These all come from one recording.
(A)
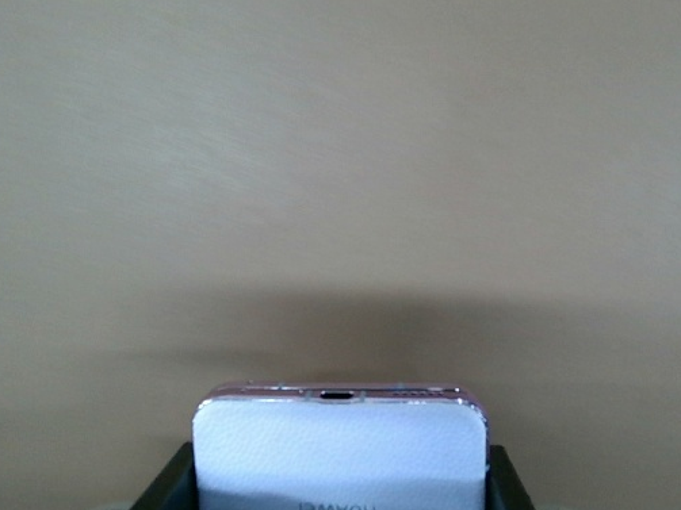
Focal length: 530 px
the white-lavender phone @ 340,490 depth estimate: 12.9 cm
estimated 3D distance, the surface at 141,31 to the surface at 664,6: 19.8 cm
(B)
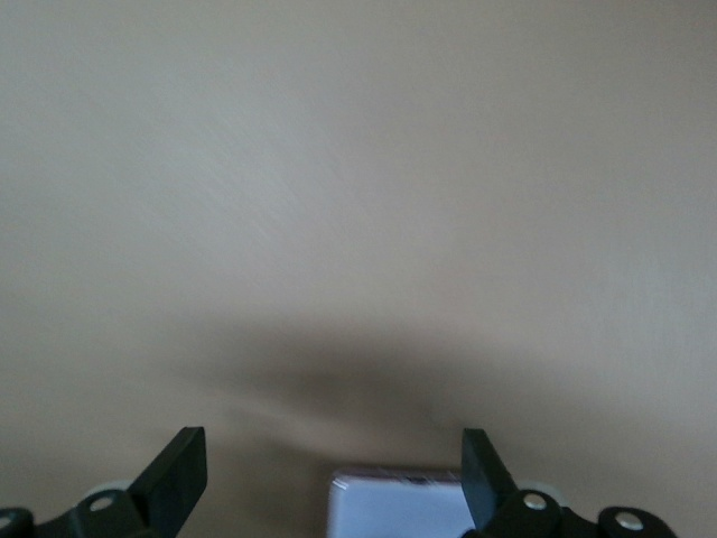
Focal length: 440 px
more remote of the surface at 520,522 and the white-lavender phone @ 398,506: the white-lavender phone @ 398,506
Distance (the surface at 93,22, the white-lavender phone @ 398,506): 24.9 cm
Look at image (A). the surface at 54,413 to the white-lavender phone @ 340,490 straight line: 13.0 cm
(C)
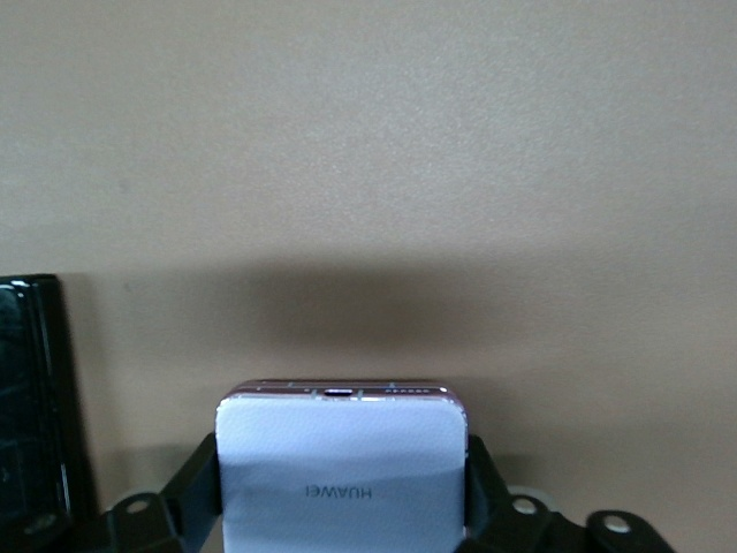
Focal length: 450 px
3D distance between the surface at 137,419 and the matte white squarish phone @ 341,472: 7.3 cm
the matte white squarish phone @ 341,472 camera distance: 12.8 cm
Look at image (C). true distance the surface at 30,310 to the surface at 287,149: 9.2 cm
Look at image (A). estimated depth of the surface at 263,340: 20.3 cm
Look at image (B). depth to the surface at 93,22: 18.7 cm
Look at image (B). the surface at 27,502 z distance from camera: 19.1 cm
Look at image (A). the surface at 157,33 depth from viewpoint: 19.4 cm
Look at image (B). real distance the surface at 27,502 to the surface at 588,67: 32.1 cm
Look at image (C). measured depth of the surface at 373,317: 13.9 cm
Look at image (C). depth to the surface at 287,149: 13.3 cm
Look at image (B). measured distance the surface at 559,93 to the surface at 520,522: 18.2 cm
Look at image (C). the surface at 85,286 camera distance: 14.2 cm
